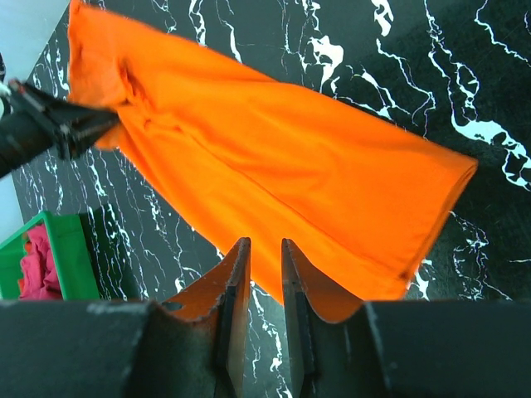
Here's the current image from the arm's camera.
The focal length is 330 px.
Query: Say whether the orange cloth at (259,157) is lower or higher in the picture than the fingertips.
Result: Higher.
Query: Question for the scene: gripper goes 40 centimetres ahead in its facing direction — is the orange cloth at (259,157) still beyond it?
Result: No.
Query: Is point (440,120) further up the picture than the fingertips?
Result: Yes.
